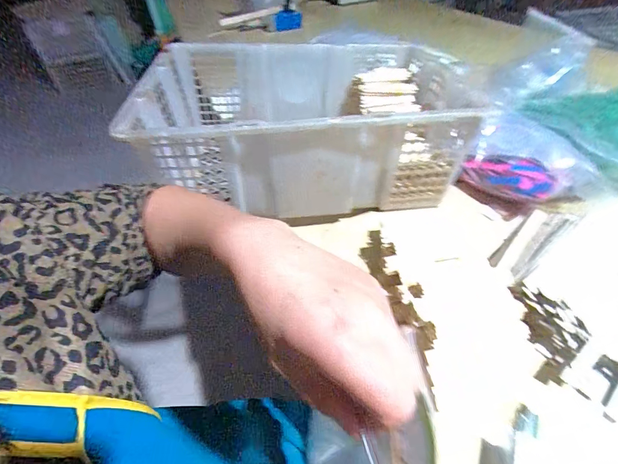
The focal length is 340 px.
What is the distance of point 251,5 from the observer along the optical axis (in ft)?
4.434

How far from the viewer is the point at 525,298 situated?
0.376 metres

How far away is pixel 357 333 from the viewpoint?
0.171 meters

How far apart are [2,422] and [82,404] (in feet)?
0.145

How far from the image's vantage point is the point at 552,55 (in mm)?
666

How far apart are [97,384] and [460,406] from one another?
0.323 metres

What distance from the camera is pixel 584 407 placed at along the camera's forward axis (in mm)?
331

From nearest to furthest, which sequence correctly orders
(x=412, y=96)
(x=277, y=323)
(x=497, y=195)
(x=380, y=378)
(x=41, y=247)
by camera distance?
(x=380, y=378), (x=277, y=323), (x=41, y=247), (x=497, y=195), (x=412, y=96)

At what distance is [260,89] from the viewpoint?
0.785m

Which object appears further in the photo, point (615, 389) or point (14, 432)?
point (615, 389)

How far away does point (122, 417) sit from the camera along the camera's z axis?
0.843 ft

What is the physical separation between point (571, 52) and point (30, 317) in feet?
2.973

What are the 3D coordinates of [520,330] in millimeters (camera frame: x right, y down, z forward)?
(235, 110, 373)

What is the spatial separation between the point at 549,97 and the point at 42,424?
0.890 m

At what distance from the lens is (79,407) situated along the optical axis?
0.216m

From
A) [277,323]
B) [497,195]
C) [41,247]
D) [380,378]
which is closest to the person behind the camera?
[380,378]

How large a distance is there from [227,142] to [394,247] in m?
0.245

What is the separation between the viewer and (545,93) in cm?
66.5

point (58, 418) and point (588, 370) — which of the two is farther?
point (588, 370)

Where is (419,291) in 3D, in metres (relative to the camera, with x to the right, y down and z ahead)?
(0.122, 0.065, 0.370)

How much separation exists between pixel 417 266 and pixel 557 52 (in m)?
0.595

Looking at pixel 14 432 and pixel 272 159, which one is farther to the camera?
pixel 272 159

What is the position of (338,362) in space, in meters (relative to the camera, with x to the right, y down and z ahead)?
(0.014, 0.064, 0.164)
